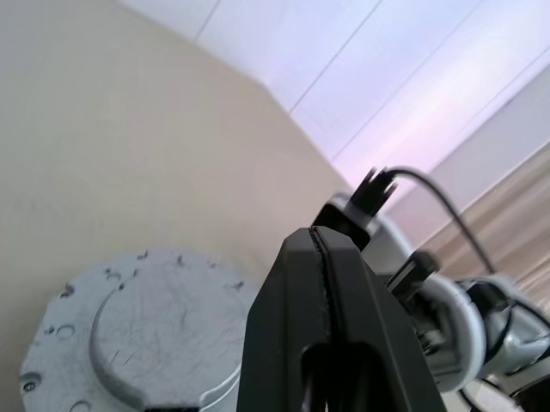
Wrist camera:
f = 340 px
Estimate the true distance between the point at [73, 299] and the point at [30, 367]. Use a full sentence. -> The segment joining the point at [73, 299] and the point at [30, 367] has a length of 1.2 in.
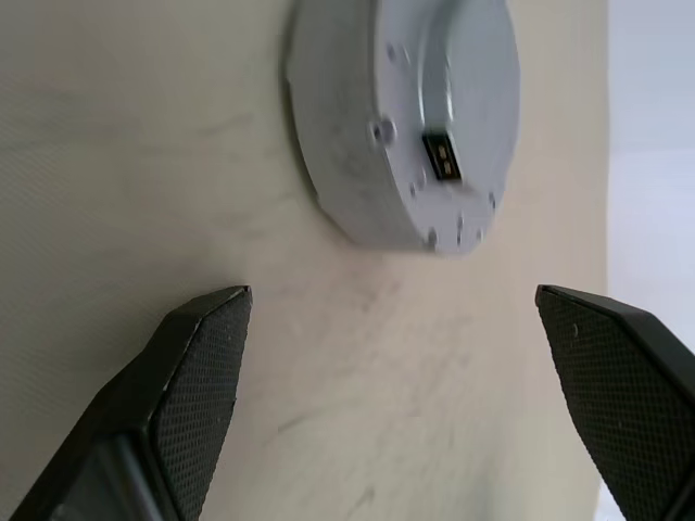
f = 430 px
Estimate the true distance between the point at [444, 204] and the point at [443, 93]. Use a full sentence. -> The segment joining the point at [444, 204] and the point at [443, 93] has a length of 1.3 in.
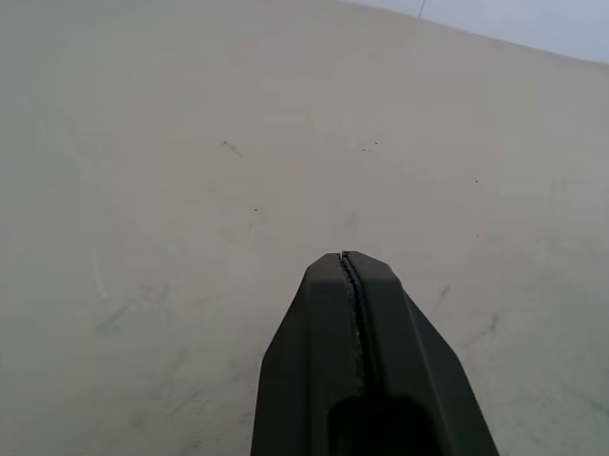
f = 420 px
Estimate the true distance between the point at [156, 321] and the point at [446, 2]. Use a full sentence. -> The segment joining the point at [156, 321] and the point at [446, 2] has a length of 21.8 in.
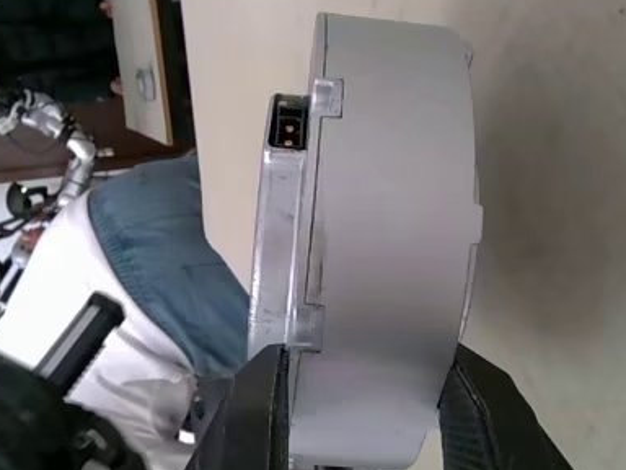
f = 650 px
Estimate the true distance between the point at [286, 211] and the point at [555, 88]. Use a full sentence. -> The segment joining the point at [286, 211] and the point at [555, 88] has a length of 3.1 in.
